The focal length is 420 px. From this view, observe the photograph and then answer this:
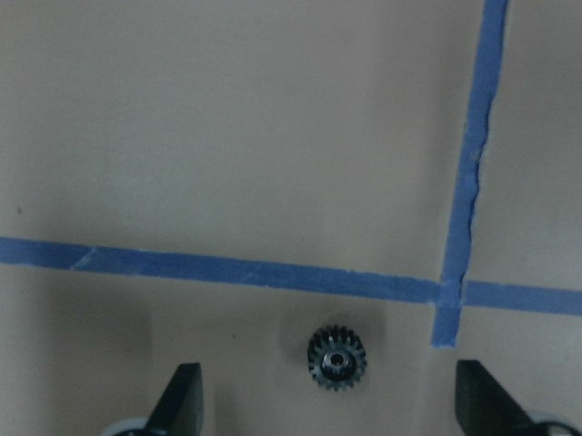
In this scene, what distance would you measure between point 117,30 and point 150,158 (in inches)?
1.79

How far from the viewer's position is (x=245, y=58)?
0.491ft

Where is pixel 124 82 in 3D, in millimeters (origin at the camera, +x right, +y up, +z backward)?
(-60, 49, -150)

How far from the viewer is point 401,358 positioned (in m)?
0.166

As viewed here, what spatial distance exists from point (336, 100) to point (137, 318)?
0.364 feet

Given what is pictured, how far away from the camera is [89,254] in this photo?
0.518 feet

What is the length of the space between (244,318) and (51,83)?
0.110m

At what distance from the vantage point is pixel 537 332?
0.166m

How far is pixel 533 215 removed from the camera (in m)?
0.160

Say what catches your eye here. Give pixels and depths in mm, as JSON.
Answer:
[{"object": "bearing gear", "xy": [337, 359], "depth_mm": 161}]

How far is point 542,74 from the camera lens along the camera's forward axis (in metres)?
0.153

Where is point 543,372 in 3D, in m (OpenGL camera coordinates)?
(0.100, -0.061, -0.168)

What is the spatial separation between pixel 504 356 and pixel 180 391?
12.5cm

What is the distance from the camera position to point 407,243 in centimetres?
16.0

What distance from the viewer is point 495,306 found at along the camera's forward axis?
0.164m
